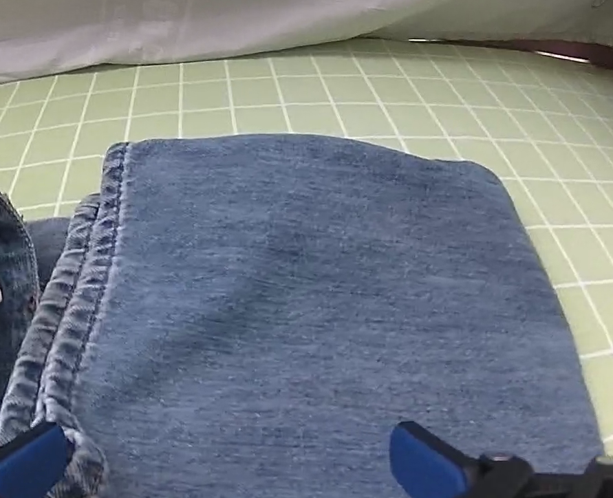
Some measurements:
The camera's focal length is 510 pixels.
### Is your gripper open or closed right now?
Open

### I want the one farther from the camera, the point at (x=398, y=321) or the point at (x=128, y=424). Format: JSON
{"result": "point at (x=398, y=321)"}

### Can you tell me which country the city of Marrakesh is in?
Morocco

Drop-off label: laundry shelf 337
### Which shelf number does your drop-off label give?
The label gives laundry shelf 337.

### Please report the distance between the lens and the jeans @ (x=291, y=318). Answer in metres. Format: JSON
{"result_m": 0.220}

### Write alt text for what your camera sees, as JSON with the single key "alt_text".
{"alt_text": "Folded blue denim lying on a green surface with a white grid pattern, with robot gripper fingers at the bottom edge"}

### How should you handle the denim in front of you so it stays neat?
Grip all the layers together and lift slowly

